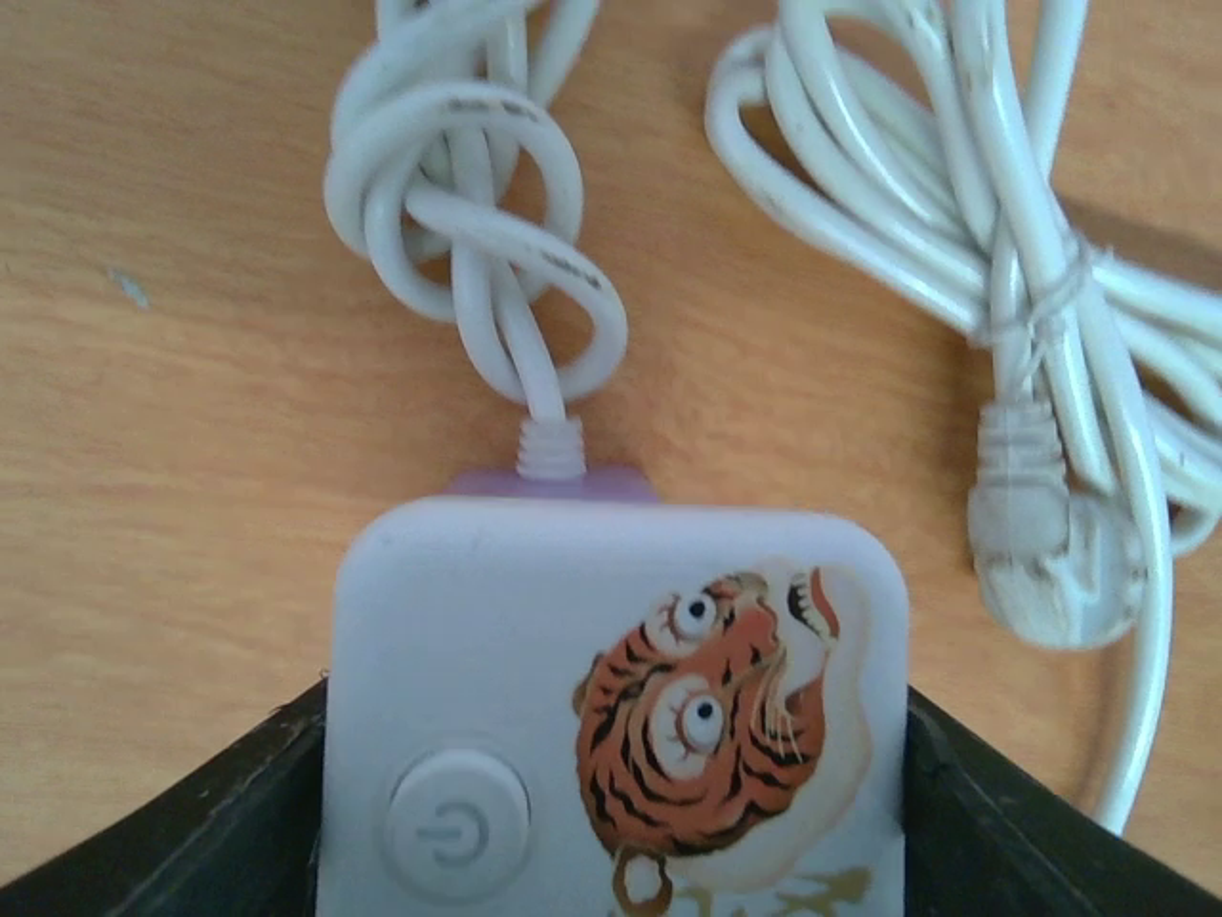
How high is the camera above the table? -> 165 mm
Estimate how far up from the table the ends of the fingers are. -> 76 mm
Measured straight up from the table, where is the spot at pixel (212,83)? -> 0 mm
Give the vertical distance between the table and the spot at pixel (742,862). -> 103 mm
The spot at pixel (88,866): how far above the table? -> 111 mm
